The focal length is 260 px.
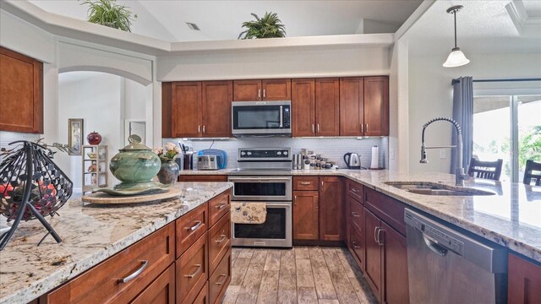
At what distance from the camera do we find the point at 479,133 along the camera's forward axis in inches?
144

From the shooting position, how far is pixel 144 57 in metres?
3.47

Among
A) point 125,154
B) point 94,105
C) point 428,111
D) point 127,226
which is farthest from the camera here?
point 94,105

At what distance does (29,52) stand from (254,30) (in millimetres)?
2464

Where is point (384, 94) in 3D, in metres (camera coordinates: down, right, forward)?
(-0.75, 1.48, 3.34)

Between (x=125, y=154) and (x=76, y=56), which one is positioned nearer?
(x=125, y=154)

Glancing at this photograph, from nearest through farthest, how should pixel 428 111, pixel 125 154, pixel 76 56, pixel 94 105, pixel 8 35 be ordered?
pixel 125 154, pixel 8 35, pixel 76 56, pixel 428 111, pixel 94 105

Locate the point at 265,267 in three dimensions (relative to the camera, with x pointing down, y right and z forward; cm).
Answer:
(115, -5, 257)

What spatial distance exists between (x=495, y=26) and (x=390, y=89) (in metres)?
1.18

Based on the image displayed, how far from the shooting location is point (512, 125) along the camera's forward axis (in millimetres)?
3611

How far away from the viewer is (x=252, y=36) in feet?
11.4

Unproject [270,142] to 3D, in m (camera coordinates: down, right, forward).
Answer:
(-0.14, 0.01, 3.73)

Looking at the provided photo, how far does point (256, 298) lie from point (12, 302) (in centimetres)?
187

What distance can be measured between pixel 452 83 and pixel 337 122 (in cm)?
173

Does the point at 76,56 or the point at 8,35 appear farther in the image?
the point at 76,56

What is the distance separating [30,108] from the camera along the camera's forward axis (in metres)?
2.69

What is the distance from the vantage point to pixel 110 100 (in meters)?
6.76

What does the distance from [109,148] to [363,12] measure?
260 inches

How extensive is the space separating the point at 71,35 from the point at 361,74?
3.49 meters

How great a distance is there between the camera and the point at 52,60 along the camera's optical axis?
2.86 m

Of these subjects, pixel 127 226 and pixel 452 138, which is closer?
pixel 127 226

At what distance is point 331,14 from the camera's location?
3395 millimetres

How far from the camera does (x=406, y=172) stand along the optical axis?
284cm
